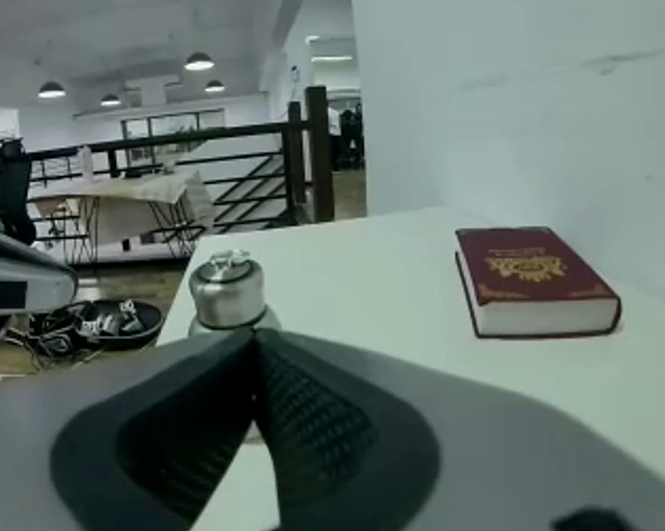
depth to the lid located at (223, 278):
21 cm
front-most of the book located at (536, 282), point (96, 26):
the book located at (536, 282)
larger camera distance point (454, 117) or point (11, 41):
point (11, 41)
nearer of point (371, 244) and point (327, 70):
point (371, 244)
